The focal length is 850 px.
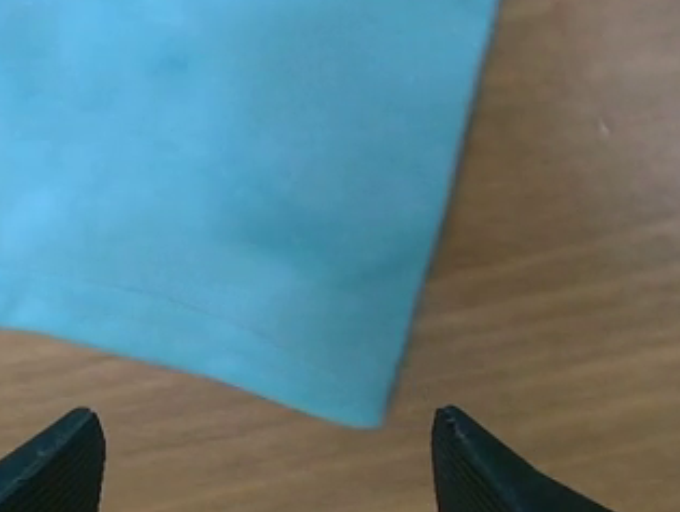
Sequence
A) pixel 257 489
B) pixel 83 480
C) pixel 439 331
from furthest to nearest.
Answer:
pixel 257 489
pixel 439 331
pixel 83 480

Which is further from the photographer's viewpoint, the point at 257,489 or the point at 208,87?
the point at 257,489

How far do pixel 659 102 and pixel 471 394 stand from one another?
7.5 cm

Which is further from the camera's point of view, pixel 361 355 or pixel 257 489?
pixel 257 489

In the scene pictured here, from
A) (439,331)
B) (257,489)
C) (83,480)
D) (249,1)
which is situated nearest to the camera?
(83,480)

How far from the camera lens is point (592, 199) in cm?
17.6

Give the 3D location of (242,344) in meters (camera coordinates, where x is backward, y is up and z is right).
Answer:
(-0.201, -0.021, -0.023)

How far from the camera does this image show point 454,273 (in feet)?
0.613

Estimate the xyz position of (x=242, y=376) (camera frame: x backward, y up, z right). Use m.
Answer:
(-0.205, -0.030, -0.024)

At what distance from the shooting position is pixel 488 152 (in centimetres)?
17.6

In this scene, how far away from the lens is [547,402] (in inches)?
7.67

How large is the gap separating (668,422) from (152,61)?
0.138m

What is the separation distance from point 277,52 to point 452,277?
2.38 inches

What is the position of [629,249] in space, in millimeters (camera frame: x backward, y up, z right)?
(-179, 1, 60)

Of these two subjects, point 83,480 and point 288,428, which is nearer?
point 83,480

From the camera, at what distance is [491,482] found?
0.356 feet

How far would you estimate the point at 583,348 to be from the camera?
0.189m

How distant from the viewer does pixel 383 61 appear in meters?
0.172

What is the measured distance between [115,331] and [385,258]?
7.0 centimetres

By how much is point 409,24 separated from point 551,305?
6.7 cm

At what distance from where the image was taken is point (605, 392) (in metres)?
0.192

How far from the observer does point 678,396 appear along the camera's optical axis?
18.9 cm

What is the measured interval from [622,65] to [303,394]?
0.331 ft
